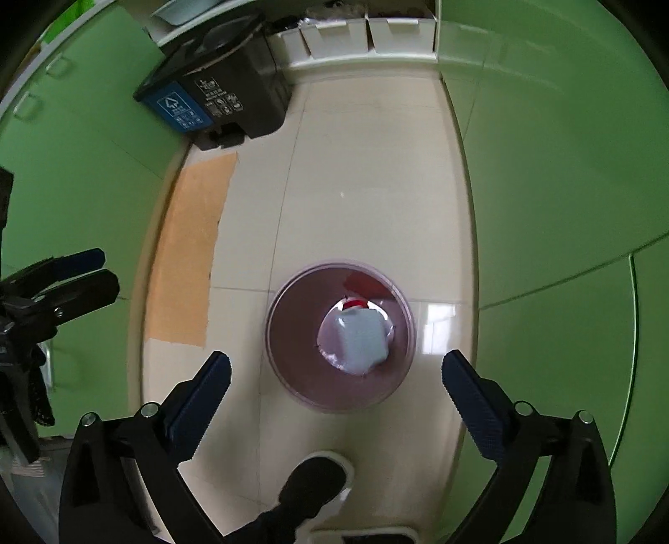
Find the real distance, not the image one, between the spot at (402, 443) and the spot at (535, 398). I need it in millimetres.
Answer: It comes to 357 mm.
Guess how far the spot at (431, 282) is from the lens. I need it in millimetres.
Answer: Somewhere near 518 mm.
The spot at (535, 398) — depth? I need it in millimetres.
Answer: It's 191 mm away.
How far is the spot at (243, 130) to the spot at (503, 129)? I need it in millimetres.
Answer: Roughly 755 mm.
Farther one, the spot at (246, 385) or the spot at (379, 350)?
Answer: The spot at (246, 385) lies farther out.
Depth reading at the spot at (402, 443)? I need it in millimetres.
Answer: Maybe 463 mm.
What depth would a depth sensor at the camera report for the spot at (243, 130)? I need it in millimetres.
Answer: Depth: 702 mm.
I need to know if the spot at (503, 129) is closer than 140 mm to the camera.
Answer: No
